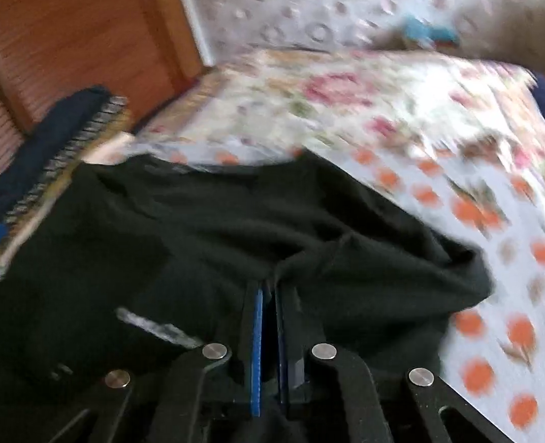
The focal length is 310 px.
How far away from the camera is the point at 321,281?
0.168m

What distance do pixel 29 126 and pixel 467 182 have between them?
1011mm

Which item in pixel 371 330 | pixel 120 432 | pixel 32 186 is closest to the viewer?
pixel 120 432

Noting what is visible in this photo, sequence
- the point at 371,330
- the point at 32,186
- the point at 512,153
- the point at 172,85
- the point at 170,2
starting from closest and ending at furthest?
the point at 371,330, the point at 32,186, the point at 512,153, the point at 172,85, the point at 170,2

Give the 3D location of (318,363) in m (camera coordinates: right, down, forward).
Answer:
(0.011, 0.035, 0.072)

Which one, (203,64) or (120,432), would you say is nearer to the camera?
(120,432)

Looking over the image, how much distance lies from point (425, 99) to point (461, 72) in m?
0.294

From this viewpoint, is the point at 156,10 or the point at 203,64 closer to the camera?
the point at 156,10

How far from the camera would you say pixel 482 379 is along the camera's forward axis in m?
0.162

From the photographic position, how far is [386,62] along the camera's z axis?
100.1 centimetres

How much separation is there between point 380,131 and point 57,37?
98.6 cm

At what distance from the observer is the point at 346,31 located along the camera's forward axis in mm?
1581

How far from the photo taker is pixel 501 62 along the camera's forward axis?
127.3cm

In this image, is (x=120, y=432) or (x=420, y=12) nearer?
(x=120, y=432)

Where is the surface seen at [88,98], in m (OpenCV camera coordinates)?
(-0.303, -0.201, 0.425)

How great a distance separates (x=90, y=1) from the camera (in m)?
0.730

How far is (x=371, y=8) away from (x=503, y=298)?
1.802 m

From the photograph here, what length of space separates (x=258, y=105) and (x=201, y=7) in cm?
139.1

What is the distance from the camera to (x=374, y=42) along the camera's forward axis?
1570mm

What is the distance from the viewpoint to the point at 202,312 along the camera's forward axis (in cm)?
18.2

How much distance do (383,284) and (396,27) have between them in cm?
183.9

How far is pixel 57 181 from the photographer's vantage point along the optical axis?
1.261ft

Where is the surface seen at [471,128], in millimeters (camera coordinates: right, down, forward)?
(492, -224, 638)
